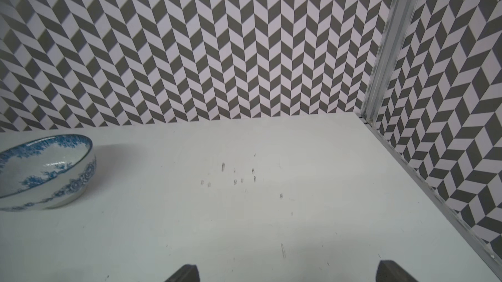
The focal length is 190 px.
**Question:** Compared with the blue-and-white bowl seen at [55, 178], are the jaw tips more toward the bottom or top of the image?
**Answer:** bottom

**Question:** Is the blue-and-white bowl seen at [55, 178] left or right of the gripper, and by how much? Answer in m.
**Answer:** left: 0.27 meters

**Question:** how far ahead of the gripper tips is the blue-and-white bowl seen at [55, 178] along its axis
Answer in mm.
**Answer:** 125 millimeters

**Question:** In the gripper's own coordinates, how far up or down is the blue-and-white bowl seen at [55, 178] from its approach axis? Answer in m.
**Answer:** down: 0.03 meters

